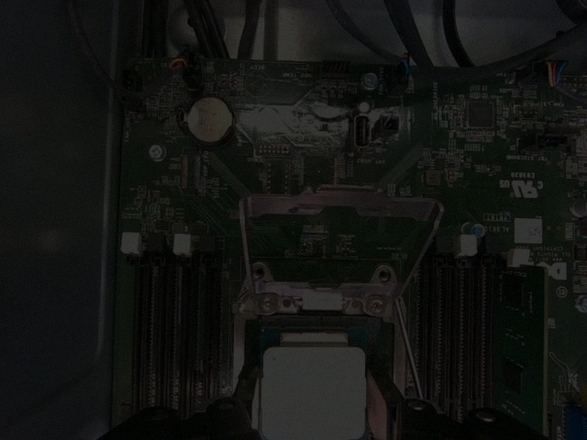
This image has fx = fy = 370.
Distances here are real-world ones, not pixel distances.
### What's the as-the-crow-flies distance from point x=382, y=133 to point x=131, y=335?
5.5 inches

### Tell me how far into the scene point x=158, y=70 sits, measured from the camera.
6.4 inches

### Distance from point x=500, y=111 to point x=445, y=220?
2.2 inches

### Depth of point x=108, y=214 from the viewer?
6.1 inches

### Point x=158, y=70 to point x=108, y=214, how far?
2.7 inches

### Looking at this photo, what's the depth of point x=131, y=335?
6.2 inches

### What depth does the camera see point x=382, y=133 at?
6.3 inches

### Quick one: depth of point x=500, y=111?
6.6 inches

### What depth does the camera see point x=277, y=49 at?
7.0 inches

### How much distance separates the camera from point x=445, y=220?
6.5 inches

